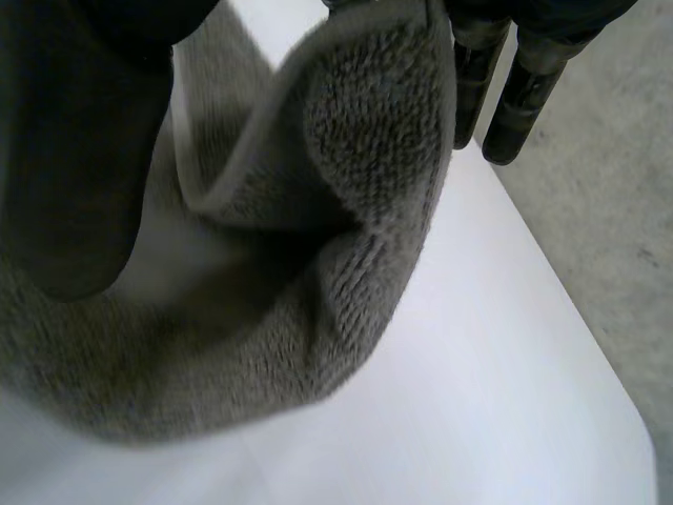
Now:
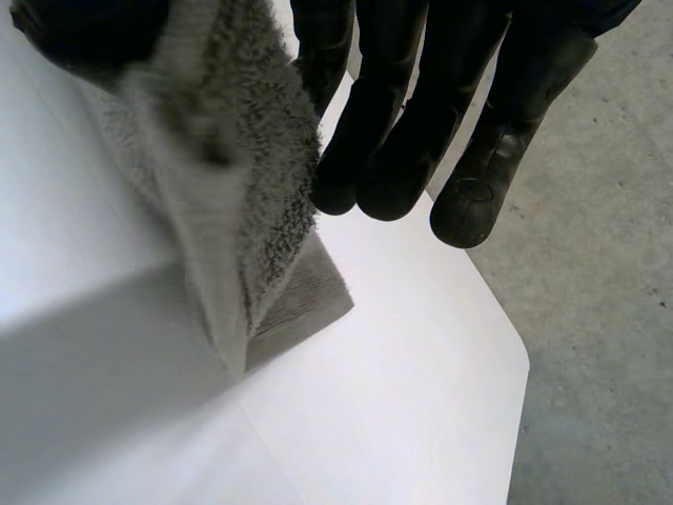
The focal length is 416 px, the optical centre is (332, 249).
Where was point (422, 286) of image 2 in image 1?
[537, 355]
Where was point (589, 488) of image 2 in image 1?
out of view
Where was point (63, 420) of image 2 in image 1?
out of view
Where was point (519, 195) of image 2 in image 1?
[655, 237]
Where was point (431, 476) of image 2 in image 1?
out of view
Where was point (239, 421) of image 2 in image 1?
out of view
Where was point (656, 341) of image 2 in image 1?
out of view
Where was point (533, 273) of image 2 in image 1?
[665, 336]
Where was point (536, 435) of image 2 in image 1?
out of view
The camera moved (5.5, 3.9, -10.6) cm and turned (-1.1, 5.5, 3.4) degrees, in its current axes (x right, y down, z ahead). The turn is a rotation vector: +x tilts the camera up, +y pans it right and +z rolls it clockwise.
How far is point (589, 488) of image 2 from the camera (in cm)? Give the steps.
In image 1: out of view, so can't triangulate
Depth by eye ≈ 75.0 cm
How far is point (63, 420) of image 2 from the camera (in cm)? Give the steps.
In image 1: out of view, so can't triangulate
Depth by eye ≈ 20.1 cm
